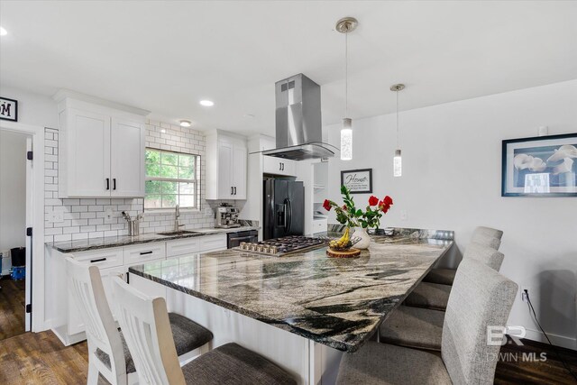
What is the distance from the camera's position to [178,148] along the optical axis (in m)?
4.10

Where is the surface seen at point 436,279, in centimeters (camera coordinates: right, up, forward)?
(128, -76, 240)

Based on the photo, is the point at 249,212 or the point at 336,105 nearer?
the point at 336,105

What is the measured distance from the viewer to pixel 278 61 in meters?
2.15

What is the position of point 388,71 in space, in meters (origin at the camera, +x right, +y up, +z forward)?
(0.84, 1.02, 2.33)

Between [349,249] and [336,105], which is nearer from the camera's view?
[349,249]

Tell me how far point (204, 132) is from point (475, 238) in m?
3.81

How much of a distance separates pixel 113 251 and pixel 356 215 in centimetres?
241

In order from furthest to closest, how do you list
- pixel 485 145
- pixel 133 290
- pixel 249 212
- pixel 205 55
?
1. pixel 249 212
2. pixel 485 145
3. pixel 205 55
4. pixel 133 290

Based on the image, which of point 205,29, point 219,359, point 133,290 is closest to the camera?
point 133,290

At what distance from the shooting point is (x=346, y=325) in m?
0.88

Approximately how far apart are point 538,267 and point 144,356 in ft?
10.7

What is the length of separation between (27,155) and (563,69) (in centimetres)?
497

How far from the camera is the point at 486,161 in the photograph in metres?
2.85

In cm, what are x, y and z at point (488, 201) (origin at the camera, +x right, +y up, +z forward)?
(203, -9, 283)

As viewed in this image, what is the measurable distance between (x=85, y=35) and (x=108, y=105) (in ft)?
4.44

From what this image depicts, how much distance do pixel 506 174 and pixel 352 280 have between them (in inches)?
92.4

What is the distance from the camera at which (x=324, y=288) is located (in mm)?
1258

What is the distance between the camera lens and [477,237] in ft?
7.23

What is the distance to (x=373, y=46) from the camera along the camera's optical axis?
76.5 inches

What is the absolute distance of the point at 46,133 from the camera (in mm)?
2848

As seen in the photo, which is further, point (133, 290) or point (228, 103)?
point (228, 103)

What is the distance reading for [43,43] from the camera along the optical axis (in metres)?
1.92
